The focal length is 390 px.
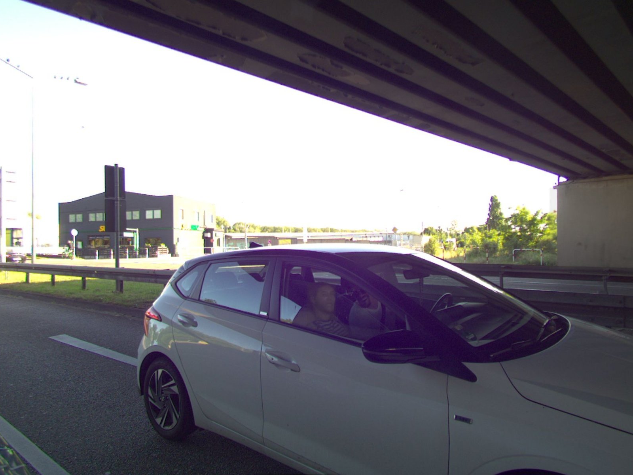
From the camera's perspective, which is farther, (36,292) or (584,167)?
(584,167)

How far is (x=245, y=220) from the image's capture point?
77576 mm

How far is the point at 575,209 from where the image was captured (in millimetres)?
21588

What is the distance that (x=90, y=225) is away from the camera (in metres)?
50.0

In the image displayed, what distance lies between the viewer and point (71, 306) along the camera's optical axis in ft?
30.7

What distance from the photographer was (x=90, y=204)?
50.2 metres

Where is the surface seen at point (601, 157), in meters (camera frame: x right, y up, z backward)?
(12.36, 3.40, -17.77)

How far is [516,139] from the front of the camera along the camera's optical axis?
14.2 metres

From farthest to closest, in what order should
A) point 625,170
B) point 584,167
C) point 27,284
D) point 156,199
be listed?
1. point 156,199
2. point 625,170
3. point 584,167
4. point 27,284

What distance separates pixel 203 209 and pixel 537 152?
147ft

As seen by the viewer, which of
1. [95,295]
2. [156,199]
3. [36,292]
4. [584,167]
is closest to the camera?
[95,295]

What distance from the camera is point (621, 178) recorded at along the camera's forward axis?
20.4m

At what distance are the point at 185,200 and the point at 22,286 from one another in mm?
38183

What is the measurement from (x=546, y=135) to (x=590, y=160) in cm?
569

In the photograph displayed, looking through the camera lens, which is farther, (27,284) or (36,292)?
(27,284)

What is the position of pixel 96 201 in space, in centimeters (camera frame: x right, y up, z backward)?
(-2860, 455, -4986)

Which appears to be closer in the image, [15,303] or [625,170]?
[15,303]

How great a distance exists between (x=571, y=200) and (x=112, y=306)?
2265 cm

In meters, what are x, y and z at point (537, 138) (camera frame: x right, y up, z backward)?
(7.69, 3.38, -14.18)

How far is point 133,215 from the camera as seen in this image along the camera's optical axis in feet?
159

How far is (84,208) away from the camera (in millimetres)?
50517

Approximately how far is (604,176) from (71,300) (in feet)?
79.6

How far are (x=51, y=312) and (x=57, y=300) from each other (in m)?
1.28
